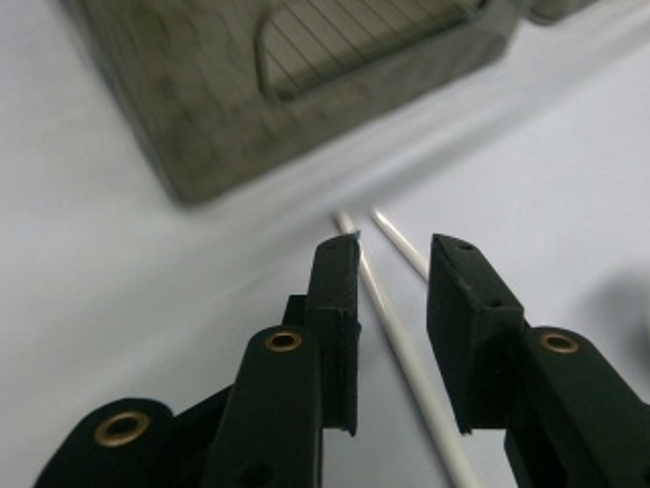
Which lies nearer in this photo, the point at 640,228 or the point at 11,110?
the point at 640,228

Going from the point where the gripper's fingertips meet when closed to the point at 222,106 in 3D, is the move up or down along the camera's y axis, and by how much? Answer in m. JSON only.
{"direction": "up", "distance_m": 0.043}

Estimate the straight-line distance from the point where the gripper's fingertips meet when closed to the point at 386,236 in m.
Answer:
0.037

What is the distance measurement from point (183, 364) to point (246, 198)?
0.057m

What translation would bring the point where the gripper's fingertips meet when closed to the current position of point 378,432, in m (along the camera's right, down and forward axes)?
(-0.002, 0.045, 0.010)

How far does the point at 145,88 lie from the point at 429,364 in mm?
104

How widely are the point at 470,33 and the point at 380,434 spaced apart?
0.448 ft

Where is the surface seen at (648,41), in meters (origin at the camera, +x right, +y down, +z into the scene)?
(0.146, -0.091, 0.187)

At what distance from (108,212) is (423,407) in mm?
119

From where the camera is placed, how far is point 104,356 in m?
0.132

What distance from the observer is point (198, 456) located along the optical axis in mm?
63

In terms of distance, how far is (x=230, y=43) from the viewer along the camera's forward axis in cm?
10.1

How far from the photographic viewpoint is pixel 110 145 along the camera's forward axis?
0.535 feet

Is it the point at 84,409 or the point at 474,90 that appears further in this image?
the point at 474,90

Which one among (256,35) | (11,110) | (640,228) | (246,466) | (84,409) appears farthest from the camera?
(11,110)

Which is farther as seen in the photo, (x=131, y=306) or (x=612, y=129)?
(x=612, y=129)

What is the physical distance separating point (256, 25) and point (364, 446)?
111 millimetres

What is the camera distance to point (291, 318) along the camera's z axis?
0.087 meters

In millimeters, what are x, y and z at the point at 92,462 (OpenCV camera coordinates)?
(-28, 26, 54)

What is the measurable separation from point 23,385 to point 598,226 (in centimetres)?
18.8

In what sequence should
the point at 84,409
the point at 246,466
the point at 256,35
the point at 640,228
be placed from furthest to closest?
the point at 640,228
the point at 84,409
the point at 256,35
the point at 246,466

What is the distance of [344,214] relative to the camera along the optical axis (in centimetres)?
15.1

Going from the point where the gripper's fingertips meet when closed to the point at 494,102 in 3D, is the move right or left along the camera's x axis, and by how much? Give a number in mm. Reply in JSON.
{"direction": "right", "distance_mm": 51}

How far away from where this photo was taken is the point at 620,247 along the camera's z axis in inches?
5.73

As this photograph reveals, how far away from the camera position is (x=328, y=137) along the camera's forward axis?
0.513 feet

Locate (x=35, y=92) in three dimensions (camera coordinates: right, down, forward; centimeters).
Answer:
(-10.9, -5.7, 17.3)

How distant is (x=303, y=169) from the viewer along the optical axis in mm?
159
